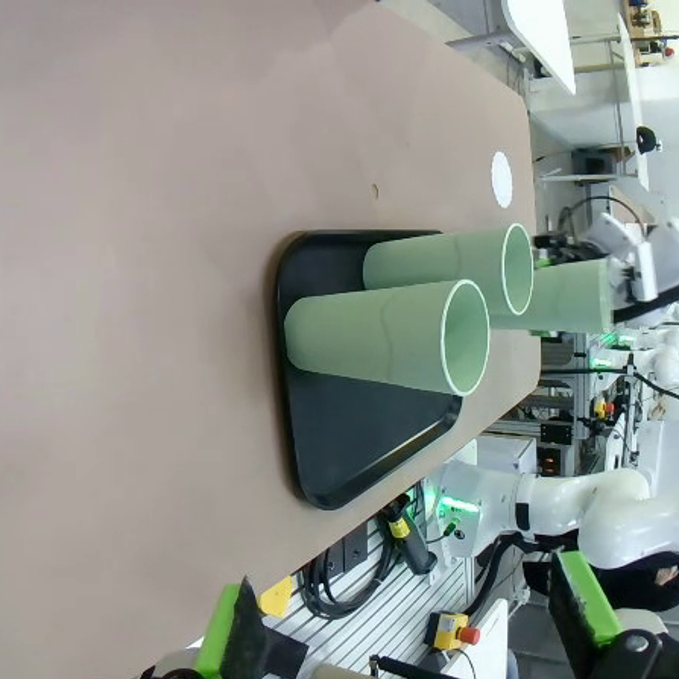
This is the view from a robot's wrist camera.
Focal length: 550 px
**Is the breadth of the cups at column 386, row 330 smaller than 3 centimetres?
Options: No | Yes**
No

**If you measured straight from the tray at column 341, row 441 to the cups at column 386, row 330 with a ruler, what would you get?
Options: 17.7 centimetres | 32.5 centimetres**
17.7 centimetres

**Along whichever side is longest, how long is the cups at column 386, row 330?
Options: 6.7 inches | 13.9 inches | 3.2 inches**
6.7 inches

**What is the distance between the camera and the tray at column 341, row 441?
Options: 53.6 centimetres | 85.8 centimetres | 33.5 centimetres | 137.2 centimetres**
53.6 centimetres

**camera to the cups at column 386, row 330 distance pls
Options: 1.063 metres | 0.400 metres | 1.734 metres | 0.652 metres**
0.400 metres

